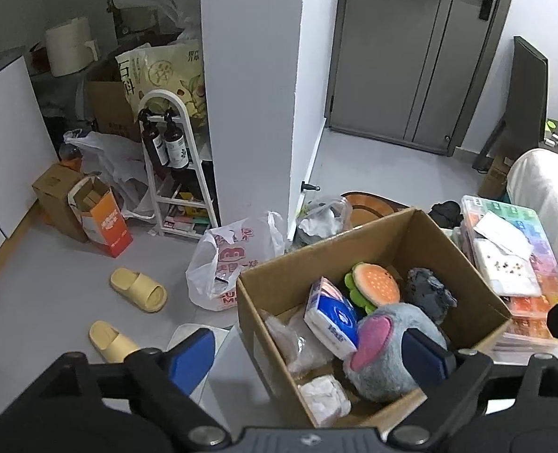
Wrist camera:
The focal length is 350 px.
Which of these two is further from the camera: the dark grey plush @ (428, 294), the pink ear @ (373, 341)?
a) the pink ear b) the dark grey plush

b

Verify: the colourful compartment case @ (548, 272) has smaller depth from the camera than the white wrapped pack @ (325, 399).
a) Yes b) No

b

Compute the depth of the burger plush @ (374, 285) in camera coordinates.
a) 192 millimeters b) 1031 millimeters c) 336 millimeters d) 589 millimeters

c

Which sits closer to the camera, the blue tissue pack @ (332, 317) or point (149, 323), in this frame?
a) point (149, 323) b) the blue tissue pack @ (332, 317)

b

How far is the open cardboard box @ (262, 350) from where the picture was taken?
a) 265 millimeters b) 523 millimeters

a

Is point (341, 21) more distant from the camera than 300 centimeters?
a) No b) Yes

a

